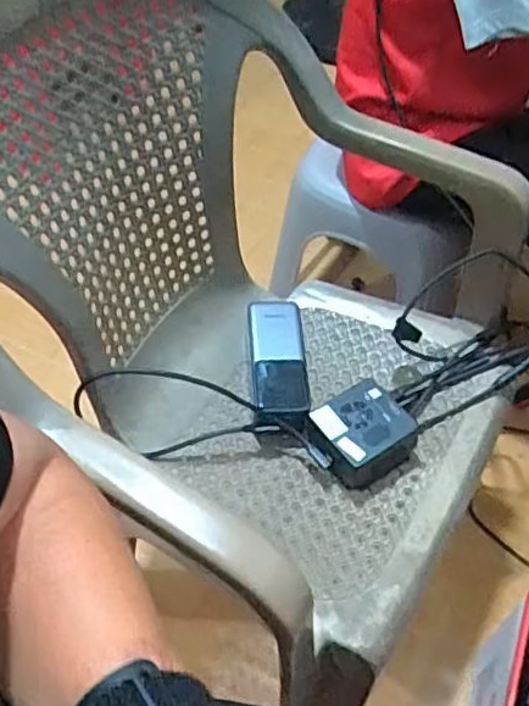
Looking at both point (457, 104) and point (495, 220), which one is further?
point (457, 104)

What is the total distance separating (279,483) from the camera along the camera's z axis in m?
0.647

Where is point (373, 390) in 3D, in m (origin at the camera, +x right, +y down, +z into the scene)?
(0.102, 0.036, 0.652)

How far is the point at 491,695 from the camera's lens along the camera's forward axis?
2.269ft

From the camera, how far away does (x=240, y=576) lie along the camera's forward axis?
0.401 metres

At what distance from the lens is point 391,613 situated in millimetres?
551

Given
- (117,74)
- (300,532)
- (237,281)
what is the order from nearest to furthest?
1. (117,74)
2. (300,532)
3. (237,281)

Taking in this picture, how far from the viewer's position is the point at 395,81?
0.800 m

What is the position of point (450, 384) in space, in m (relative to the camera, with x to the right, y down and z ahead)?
(0.188, 0.032, 0.700)

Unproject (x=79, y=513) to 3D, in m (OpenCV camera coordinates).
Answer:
(-0.087, 0.076, 0.329)

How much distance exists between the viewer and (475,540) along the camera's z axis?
0.954 metres

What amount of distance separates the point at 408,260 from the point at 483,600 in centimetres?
45.3

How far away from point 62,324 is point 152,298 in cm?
14.7

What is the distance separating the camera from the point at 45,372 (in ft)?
1.811

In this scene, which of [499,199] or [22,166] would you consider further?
[499,199]

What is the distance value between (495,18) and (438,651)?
0.715 metres

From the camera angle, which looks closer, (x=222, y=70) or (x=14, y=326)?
(x=14, y=326)

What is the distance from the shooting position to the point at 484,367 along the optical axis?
0.708m

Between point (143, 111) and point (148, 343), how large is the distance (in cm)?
21.7

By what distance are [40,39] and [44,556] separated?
0.362 meters

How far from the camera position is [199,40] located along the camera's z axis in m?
0.614

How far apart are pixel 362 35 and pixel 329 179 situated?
0.213m

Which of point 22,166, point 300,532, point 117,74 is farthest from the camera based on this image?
point 300,532
